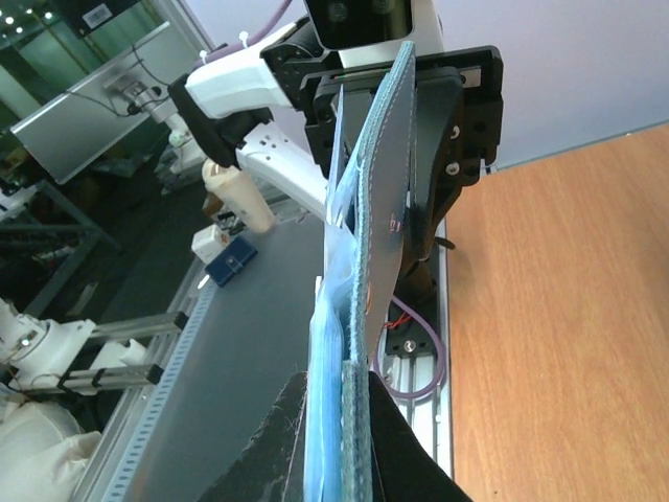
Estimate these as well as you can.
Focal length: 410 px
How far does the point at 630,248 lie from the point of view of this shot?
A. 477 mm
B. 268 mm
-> A
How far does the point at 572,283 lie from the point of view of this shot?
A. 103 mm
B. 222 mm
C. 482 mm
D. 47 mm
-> C
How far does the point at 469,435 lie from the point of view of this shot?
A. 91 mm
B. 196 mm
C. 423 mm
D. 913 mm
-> C
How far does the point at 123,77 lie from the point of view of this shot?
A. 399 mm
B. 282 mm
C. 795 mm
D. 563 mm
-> C
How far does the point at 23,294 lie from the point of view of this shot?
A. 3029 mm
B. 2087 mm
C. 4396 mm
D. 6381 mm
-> A
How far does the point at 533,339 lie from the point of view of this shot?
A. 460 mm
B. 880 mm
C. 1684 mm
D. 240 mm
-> A
